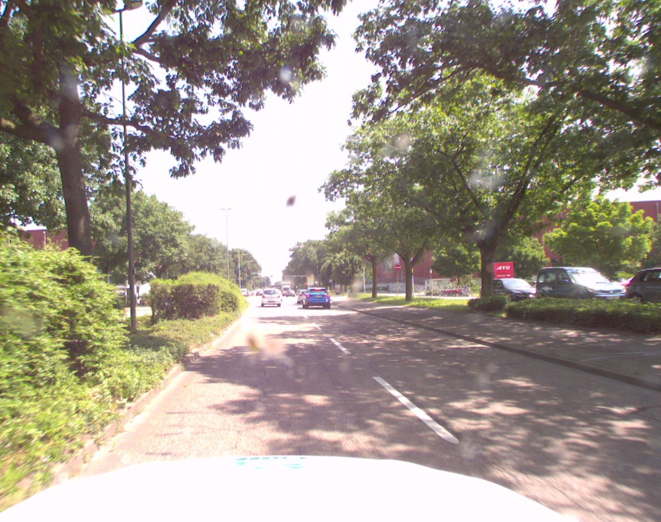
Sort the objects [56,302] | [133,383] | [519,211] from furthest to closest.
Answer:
[519,211]
[133,383]
[56,302]

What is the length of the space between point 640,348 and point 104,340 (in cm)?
972

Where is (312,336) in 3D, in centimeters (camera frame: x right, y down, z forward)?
(-65, 232, 1385)

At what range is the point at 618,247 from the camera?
101 ft

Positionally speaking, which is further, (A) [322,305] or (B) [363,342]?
(A) [322,305]

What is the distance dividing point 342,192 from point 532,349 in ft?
54.3

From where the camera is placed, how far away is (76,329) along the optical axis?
516cm

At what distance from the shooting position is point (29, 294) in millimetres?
4203

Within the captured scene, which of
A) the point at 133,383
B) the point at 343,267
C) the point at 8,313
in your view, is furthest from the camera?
the point at 343,267

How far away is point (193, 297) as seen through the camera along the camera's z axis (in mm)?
17225

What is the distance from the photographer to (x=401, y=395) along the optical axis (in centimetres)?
633

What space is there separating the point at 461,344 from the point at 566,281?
10694 millimetres

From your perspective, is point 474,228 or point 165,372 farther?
point 474,228

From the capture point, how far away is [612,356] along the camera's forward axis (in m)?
8.84

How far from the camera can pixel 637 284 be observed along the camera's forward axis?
17181 mm

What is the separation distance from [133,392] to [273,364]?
3.61 meters

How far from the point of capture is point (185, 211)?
61.2 m

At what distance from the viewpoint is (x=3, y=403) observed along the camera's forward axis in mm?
3592

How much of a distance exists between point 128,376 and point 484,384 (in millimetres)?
5177

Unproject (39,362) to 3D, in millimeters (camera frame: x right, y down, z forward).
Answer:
(-3067, 1049, 4240)

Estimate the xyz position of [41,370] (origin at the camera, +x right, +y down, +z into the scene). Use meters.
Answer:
(-3.12, 1.16, 4.34)

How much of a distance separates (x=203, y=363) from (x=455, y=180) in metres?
13.0

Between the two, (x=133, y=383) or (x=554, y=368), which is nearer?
(x=133, y=383)
